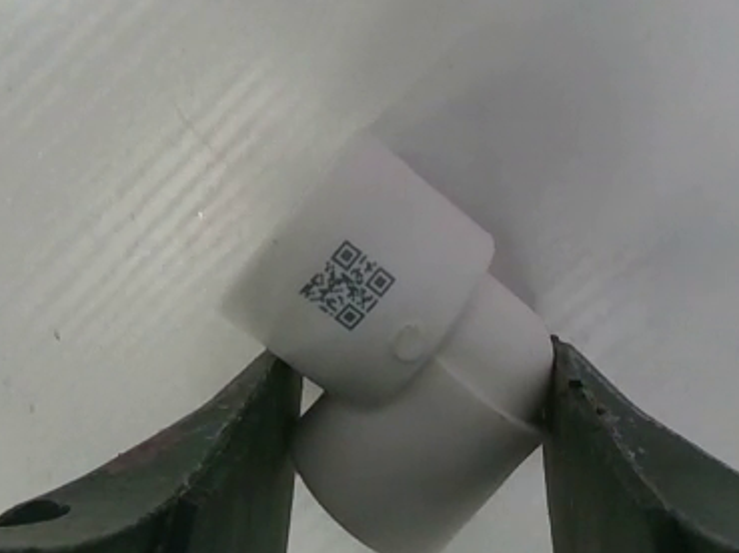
Width-wise, the white elbow fitting comes in at 5.4 cm.
By my estimate, the white elbow fitting is 11.5 cm from the camera.
